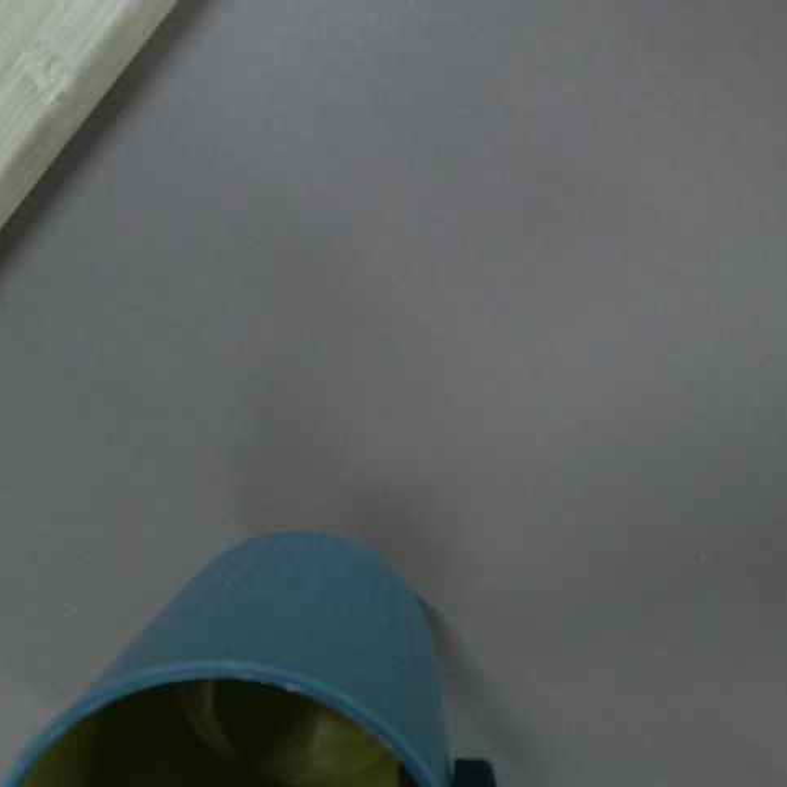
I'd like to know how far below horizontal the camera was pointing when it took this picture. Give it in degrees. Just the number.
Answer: 82
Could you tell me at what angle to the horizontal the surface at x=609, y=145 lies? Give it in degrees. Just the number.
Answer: 0
